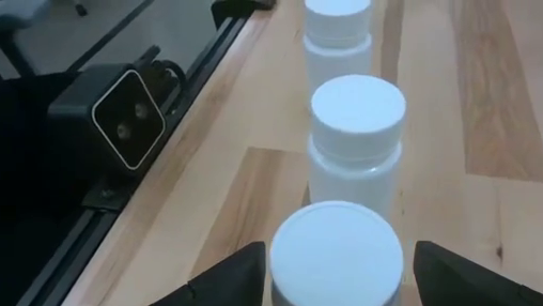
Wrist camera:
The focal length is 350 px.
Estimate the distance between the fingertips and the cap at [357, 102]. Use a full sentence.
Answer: The distance from the fingertips to the cap at [357, 102] is 57 millimeters.
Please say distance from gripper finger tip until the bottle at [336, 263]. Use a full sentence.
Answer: The bottle at [336, 263] lies roughly 20 millimeters from the fingertips.
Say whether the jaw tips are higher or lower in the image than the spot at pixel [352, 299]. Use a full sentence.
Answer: The jaw tips are higher in the image.
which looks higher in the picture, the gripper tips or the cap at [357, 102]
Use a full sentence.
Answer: The cap at [357, 102] is higher in the picture.
